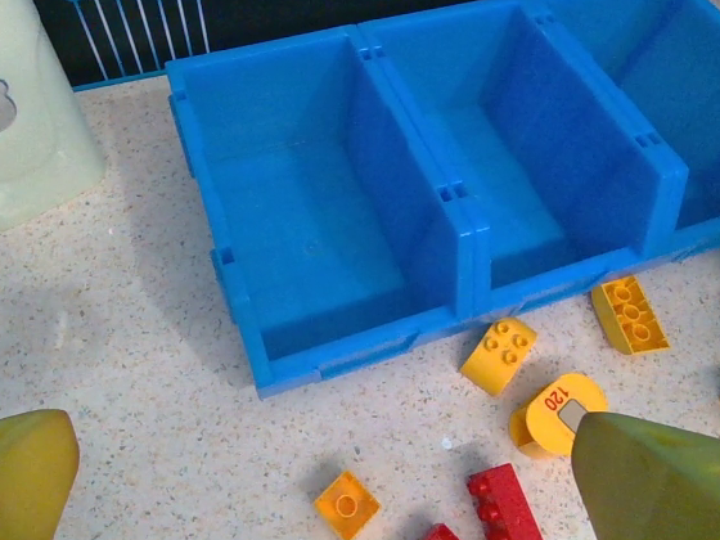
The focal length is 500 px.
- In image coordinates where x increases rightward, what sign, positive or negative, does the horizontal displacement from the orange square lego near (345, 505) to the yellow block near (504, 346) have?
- positive
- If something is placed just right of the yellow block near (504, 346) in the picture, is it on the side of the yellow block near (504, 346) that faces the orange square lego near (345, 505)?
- no
